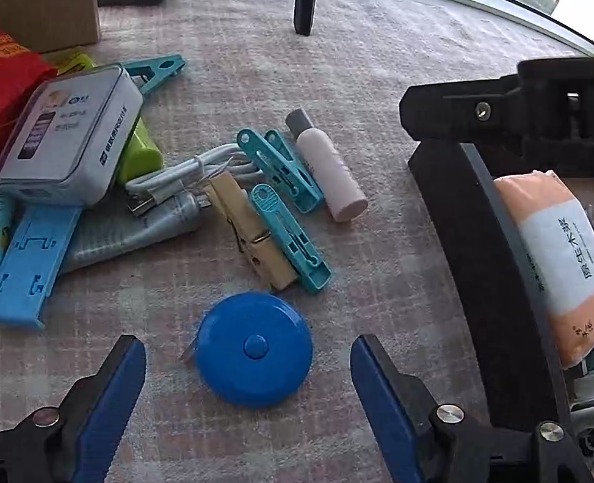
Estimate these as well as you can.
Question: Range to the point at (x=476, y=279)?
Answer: I'd estimate 18.4 cm.

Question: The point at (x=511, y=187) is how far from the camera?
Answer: About 18.0 cm.

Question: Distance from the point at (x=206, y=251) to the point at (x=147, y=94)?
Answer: ~11.3 cm

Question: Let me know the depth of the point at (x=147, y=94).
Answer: The camera is 20.9 cm from the point at (x=147, y=94).

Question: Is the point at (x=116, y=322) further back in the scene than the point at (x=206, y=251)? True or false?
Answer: False

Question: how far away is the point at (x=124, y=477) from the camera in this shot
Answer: I'd say 12.2 cm.

